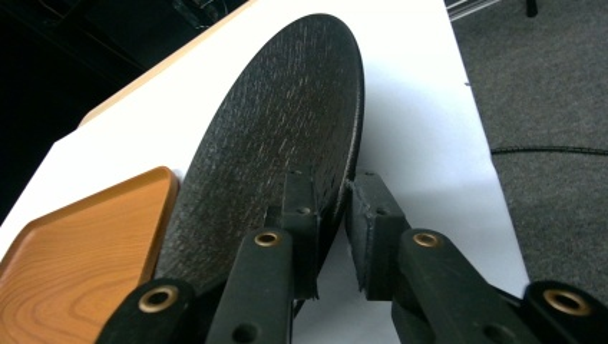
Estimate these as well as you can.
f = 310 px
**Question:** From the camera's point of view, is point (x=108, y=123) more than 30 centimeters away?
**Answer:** Yep

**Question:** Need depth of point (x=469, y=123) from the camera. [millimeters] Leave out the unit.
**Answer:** 158

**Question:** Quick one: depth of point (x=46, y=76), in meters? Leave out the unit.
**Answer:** 1.139

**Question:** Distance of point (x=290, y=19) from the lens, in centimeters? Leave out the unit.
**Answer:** 32.4

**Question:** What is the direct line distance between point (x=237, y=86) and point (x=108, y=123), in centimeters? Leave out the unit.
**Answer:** 40.3

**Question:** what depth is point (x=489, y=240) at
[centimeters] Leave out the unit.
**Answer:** 12.7

